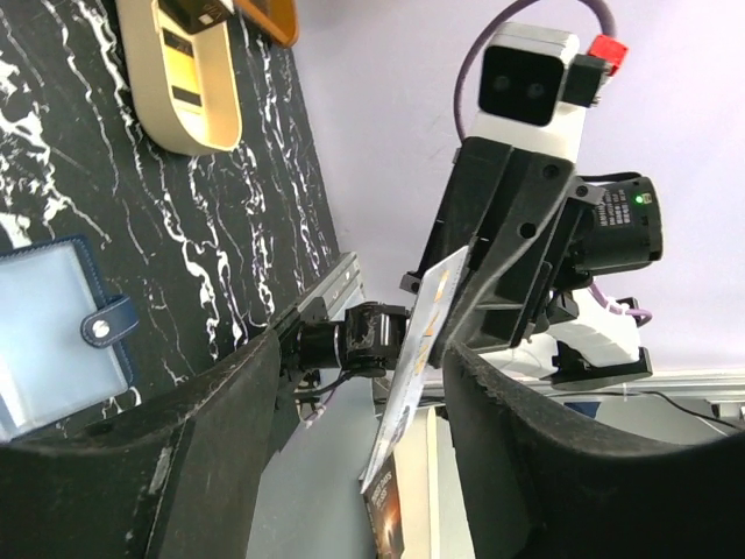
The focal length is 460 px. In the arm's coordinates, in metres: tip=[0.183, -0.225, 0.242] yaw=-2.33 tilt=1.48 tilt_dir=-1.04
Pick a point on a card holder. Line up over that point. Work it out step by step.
Card holder: at (65, 361)
Spot straight below the gripper: left of the image
Offset right in the image ~ 0.056 m
Offset up in the image ~ 0.018 m
Image right, in the arm's axes = (cos(yaw), sin(yaw)) = (cos(-2.33), sin(-2.33)) = (-0.688, -0.725)
Image up, in the arm's axes = (-sin(yaw), cos(yaw)) = (0.725, -0.688)
Move = offset right * image right + offset up * image up = 0.056 * (-0.688, -0.725) + 0.018 * (0.725, -0.688) = (-0.025, -0.053) m
New position = tip + move = (0.183, -0.225) + (-0.025, -0.053) = (0.158, -0.278) m
Length of the move = sqrt((-0.025)**2 + (-0.053)**2) = 0.059 m
Lined up already (within 0.02 m)? 0.059 >= 0.02, so no
